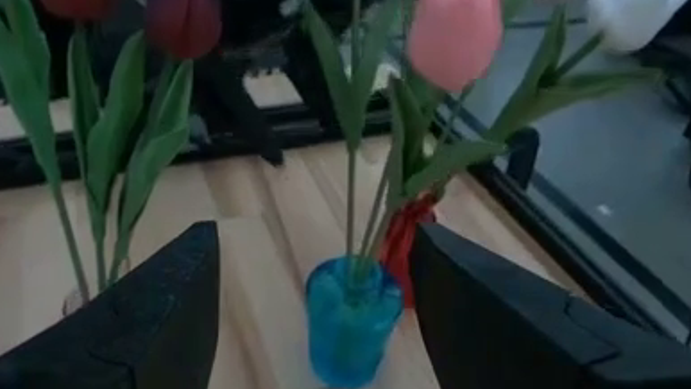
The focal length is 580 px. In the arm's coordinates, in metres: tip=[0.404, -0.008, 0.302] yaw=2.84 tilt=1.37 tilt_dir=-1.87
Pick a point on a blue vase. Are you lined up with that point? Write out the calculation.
Blue vase: at (349, 323)
Going straight down, the gripper lands: below the image
Offset right in the image ≈ 0.044 m
Offset up in the image ≈ 0.185 m
Image right, in the arm's axes = (cos(yaw), sin(yaw)) = (cos(2.84), sin(2.84)) = (-0.955, 0.297)
Image up, in the arm's axes = (-sin(yaw), cos(yaw)) = (-0.297, -0.955)
Move = offset right × image right + offset up × image up = 0.044 × (-0.955, 0.297) + 0.185 × (-0.297, -0.955) = (-0.097, -0.164) m
New position = tip + move = (0.404, -0.008) + (-0.097, -0.164) = (0.307, -0.172) m
Length of the move = √((-0.097)² + (-0.164)²) = 0.191 m
Lined up (within 0.02 m)? 0.191 ≥ 0.02, so no
